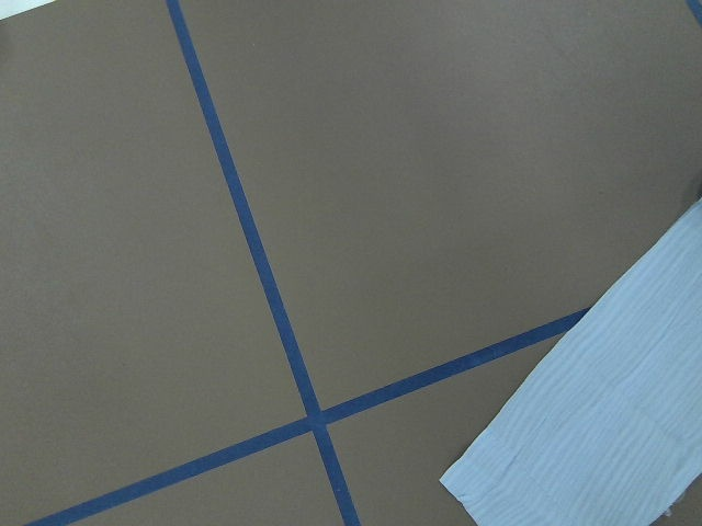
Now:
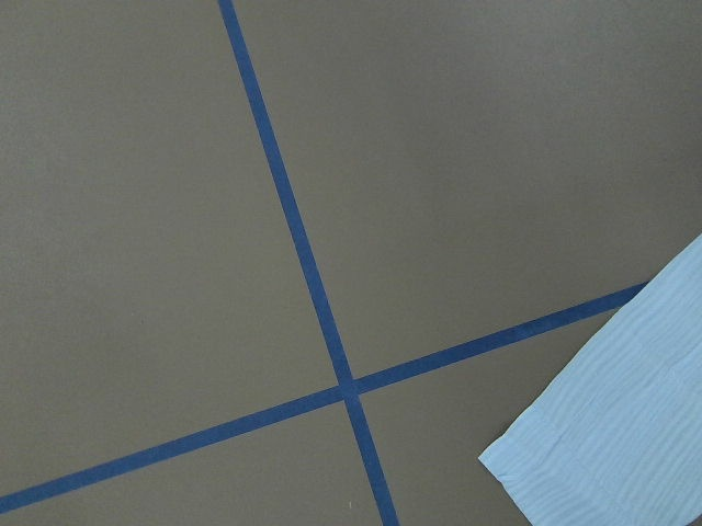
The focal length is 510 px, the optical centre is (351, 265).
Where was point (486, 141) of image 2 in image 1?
[435, 184]
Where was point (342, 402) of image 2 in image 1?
[311, 433]
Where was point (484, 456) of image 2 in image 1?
[444, 478]
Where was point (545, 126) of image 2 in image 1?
[489, 168]
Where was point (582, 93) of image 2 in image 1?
[522, 136]
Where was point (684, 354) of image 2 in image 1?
[627, 374]
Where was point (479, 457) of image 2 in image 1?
[440, 479]
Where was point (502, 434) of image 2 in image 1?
[461, 457]
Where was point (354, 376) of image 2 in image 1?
[321, 407]
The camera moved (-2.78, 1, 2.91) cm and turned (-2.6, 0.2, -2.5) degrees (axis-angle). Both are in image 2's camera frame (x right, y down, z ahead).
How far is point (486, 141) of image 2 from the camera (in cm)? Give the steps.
In image 1: (435, 184)
Lens distortion: small
Without the rotation = (435, 184) rotated by (2.6, -0.2, 2.5) degrees = (438, 164)
Parallax in x = 438 - 486 = -48 px
Pixels from centre = 438 - 351 = 87 px
Depth = (focal length · move right - pixels from centre · move ahead) / parallax = (510 · (-2.78) - 87 · 2.91) / (-48) = (-1417.8 - 253.17) / (-48) = -1670.97 / (-48) = 34.8 cm
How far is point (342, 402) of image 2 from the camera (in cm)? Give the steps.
In image 1: (311, 433)
Lens distortion: small
Without the rotation = (311, 433) rotated by (2.6, -0.2, 2.5) degrees = (303, 406)
Parallax in x = 303 - 342 = -39 px
Pixels from centre = 303 - 351 = -48 px
Depth = (focal length · move right - pixels from centre · move ahead) / parallax = (510 · (-2.78) - (-48) · 2.91) / (-39) = (-1417.8 - (-139.68)) / (-39) = -1278.12 / (-39) = 32.8 cm
